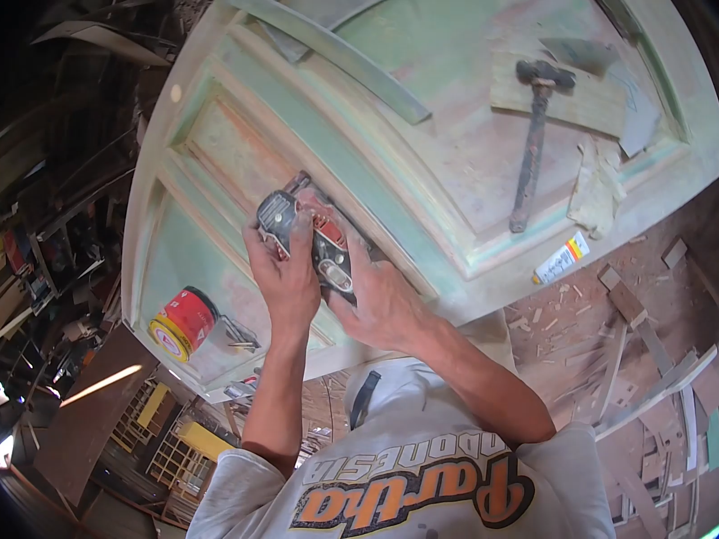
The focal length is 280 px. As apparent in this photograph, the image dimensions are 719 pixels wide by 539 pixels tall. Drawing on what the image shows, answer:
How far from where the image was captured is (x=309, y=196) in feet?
1.24

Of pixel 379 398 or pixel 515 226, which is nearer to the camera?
pixel 515 226

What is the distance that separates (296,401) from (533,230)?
430mm

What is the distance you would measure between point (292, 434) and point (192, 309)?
47.1cm

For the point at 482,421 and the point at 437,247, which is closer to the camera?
the point at 482,421

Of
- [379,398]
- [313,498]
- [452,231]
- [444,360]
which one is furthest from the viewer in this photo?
[379,398]

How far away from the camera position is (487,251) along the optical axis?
0.41 metres

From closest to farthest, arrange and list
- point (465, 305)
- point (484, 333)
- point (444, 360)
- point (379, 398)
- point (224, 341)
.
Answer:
point (444, 360)
point (465, 305)
point (379, 398)
point (484, 333)
point (224, 341)

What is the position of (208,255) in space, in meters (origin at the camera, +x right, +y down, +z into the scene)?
(-0.384, -0.039, 0.630)

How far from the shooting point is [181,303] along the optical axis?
0.62 metres

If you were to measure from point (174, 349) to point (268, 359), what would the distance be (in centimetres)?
48.9

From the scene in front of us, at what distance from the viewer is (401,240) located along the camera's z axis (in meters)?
0.43

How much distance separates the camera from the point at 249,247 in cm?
30.7

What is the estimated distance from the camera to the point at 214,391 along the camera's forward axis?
1.19m

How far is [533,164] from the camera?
28.7 centimetres

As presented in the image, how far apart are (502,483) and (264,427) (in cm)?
31.1

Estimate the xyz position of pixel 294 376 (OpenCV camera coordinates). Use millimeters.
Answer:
(-86, 137, 331)

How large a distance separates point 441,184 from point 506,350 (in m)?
0.42

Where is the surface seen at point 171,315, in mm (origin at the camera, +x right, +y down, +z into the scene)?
(-489, 113, 587)

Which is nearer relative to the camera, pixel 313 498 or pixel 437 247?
pixel 313 498

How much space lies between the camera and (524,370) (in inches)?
62.87

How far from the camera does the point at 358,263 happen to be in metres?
0.31

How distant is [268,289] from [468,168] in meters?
0.30
